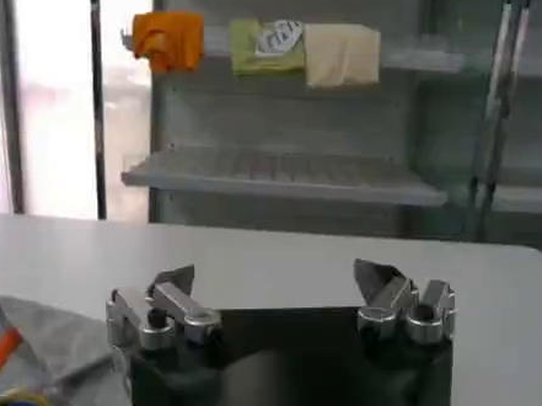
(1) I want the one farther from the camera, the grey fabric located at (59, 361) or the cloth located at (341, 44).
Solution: the cloth
